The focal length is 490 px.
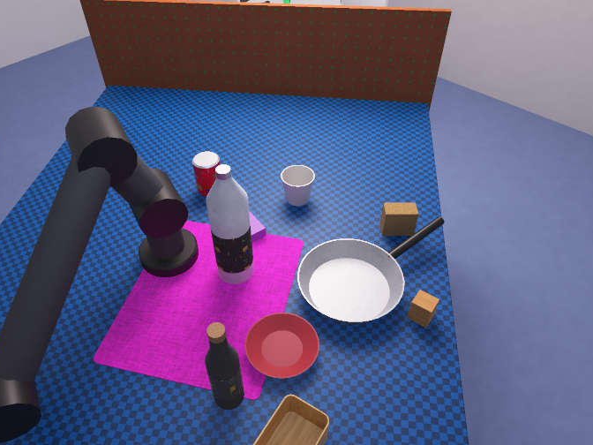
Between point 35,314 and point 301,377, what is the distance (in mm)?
512

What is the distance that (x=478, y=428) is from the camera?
1.688m

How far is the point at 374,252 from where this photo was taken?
3.895 ft

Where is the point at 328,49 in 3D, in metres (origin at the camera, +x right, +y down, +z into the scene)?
(0.105, -0.571, 1.625)

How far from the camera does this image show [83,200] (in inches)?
34.48

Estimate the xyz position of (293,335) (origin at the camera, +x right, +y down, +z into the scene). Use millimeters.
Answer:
(-7, 242, 1051)

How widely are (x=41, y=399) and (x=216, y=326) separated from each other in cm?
44.1

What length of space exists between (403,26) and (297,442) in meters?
1.250

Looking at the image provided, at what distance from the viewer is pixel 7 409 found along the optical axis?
78.0 cm

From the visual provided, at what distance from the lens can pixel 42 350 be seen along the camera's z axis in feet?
2.790

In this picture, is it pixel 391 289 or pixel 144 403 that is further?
pixel 391 289

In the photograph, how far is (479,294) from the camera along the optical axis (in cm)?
208.8

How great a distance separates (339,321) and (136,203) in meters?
0.503

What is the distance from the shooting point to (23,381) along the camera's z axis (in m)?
0.824

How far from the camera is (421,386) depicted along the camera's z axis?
98.0cm

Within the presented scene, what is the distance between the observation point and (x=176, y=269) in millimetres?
1152

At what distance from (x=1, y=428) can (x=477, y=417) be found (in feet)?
4.862

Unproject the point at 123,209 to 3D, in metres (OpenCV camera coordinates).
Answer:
(-0.479, -0.035, 1.336)

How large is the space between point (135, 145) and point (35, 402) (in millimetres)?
921
